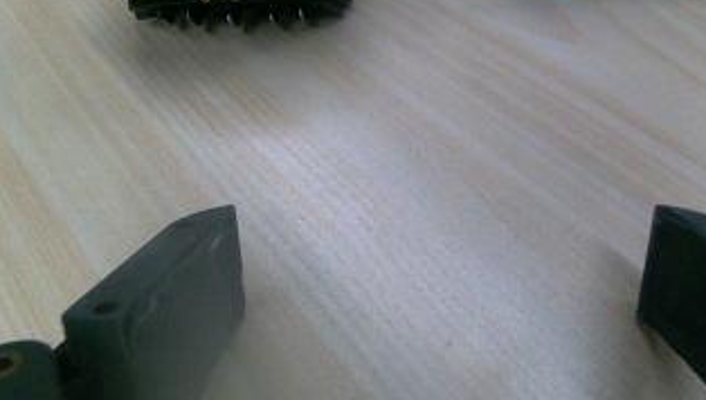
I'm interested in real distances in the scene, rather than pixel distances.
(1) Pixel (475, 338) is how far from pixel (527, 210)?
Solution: 0.032 metres
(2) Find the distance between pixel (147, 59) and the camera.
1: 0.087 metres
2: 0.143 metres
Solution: 2
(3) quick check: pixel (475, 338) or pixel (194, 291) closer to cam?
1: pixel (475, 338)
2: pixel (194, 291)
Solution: 2
